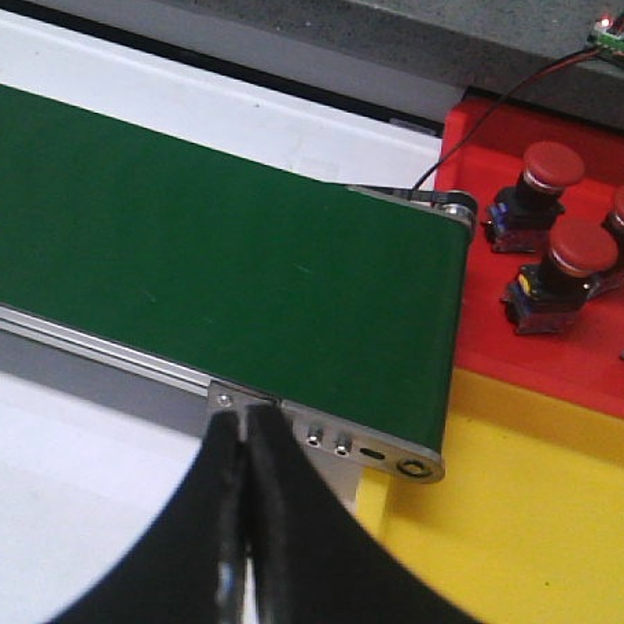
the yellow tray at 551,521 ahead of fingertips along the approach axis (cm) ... 19.9
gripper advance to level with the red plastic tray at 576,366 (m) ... 0.283
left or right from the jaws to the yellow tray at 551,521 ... right
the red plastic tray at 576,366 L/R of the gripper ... right
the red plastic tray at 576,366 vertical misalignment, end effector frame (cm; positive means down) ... 12.9
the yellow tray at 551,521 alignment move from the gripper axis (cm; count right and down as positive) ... 16.2, 17.8
